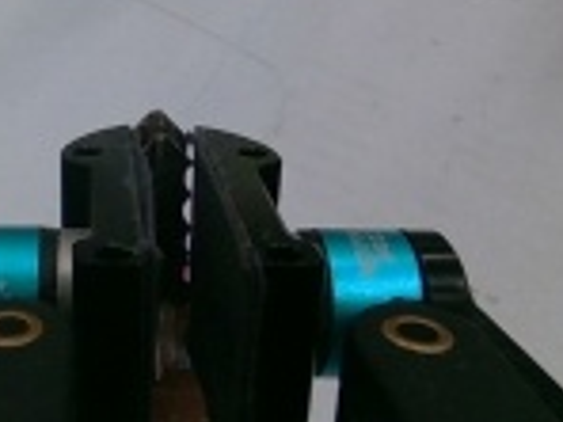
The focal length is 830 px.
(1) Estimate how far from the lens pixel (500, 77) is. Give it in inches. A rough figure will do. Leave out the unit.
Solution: 16
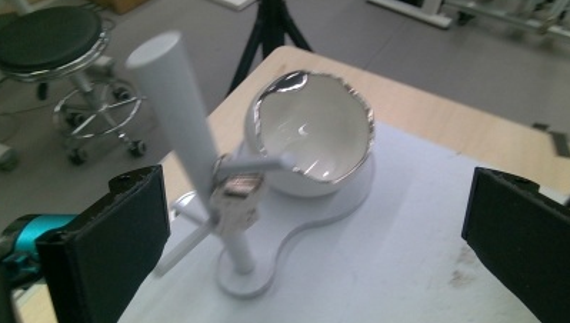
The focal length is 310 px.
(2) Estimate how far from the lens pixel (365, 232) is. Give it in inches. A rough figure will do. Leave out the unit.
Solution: 13
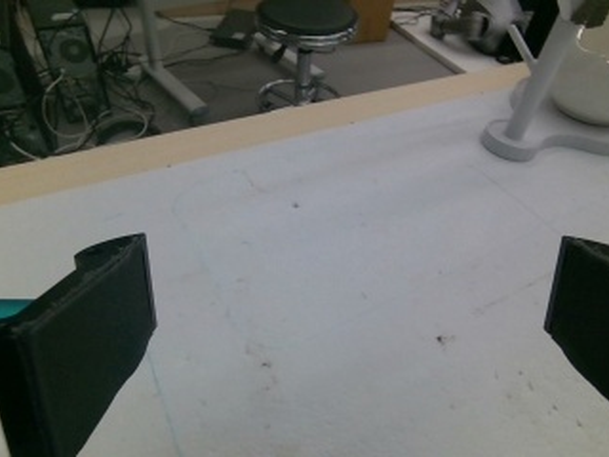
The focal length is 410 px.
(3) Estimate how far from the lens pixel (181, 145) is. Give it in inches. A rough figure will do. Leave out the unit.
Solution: 17
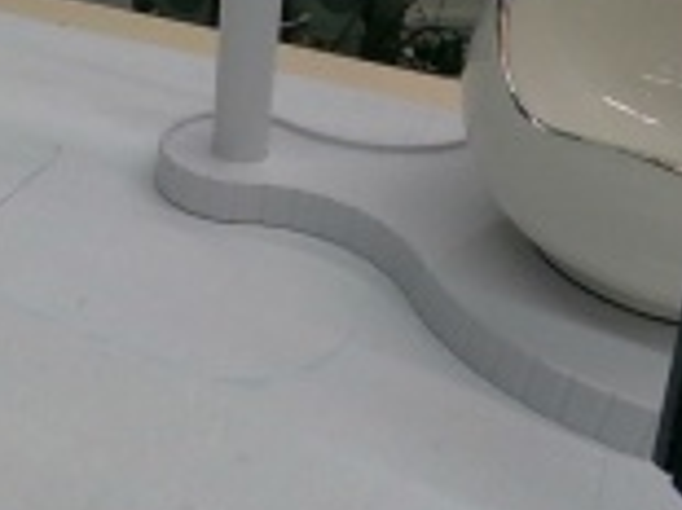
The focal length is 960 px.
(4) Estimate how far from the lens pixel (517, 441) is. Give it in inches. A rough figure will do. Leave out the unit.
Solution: 10
